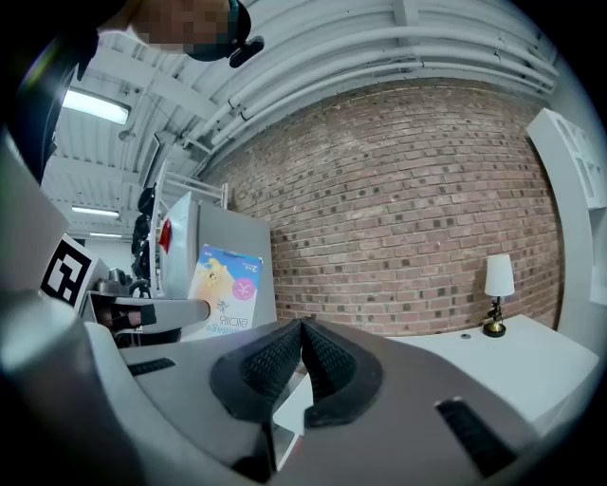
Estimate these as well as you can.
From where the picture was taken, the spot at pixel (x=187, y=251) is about 41.6 cm away.
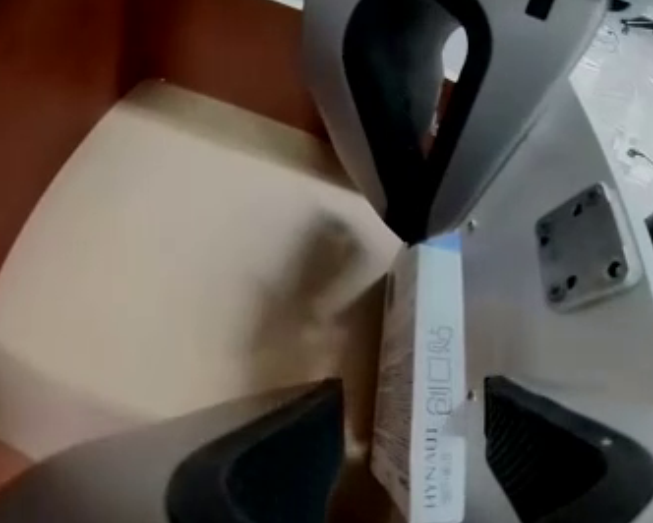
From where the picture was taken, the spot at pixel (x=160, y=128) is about 19.6 cm away.
